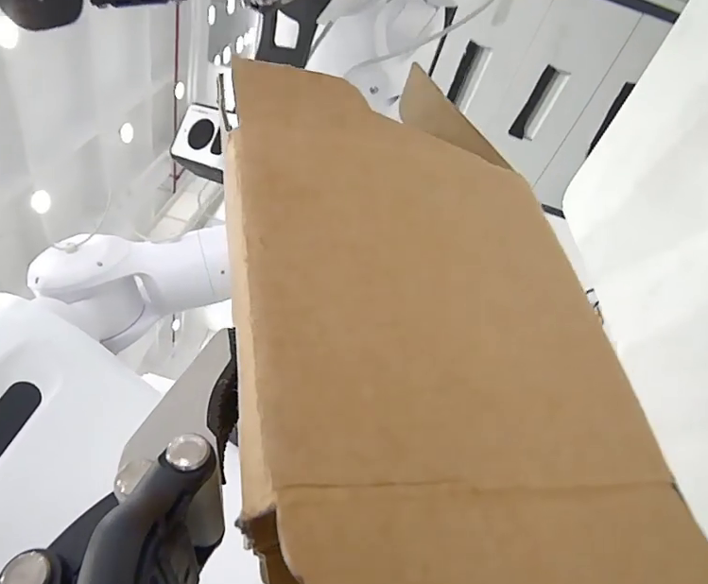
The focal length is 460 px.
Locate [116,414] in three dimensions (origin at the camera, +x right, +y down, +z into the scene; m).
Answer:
(-0.187, 0.096, 0.321)

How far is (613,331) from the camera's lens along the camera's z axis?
0.466m

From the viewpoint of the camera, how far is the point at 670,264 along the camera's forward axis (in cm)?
42.7

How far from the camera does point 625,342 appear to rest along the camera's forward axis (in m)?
0.444

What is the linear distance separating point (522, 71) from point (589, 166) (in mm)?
305

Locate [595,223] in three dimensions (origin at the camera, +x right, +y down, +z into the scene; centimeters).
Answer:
(26.8, -7.4, 56.0)

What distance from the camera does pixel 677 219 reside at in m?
0.440

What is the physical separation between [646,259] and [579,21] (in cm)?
50.8

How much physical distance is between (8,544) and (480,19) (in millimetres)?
919

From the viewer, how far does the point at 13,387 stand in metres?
0.282

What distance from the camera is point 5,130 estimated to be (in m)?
3.724

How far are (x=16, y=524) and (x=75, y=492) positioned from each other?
3.9cm

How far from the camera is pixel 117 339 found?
0.484 metres

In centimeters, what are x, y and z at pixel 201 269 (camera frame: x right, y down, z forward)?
(-16.6, -2.1, 47.0)

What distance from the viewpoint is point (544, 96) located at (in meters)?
0.857

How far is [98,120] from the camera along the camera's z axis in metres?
4.847
